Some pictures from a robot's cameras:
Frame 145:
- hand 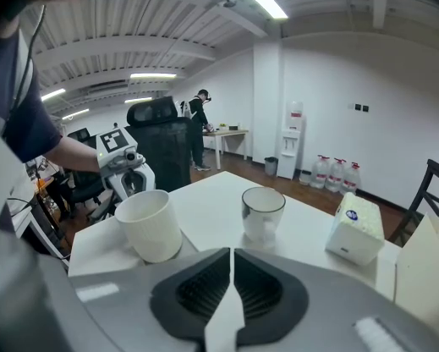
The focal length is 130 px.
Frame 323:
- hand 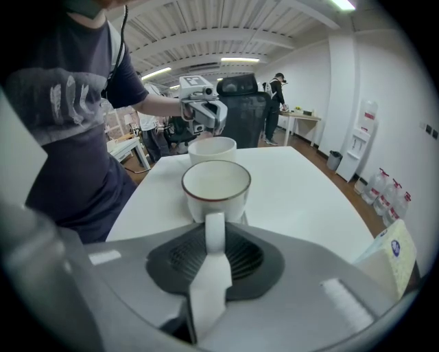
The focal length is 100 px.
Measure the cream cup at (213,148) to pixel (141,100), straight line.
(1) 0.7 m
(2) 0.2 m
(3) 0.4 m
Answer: 3
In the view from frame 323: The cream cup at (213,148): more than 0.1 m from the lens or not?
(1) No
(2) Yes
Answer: 2
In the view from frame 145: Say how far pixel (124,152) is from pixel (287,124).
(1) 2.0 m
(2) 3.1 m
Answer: 1
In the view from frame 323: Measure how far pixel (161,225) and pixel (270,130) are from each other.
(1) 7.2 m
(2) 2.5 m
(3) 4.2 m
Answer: 2
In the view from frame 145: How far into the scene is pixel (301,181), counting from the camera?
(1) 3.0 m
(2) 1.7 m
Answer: 2
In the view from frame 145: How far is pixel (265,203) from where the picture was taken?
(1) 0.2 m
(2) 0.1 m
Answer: 1
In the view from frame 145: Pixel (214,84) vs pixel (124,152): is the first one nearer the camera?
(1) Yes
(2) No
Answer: 2
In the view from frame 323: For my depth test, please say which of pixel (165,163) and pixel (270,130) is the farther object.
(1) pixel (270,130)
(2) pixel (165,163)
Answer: 1
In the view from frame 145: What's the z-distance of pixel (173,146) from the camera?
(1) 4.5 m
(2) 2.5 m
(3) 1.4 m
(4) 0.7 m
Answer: 4
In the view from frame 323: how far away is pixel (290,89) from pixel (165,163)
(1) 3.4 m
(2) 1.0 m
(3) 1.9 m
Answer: 1
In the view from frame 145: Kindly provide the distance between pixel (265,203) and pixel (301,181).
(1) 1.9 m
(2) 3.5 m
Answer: 1
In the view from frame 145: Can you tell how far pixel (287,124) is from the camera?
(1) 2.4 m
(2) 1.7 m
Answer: 2
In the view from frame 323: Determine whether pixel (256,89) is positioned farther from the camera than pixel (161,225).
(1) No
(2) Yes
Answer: 2
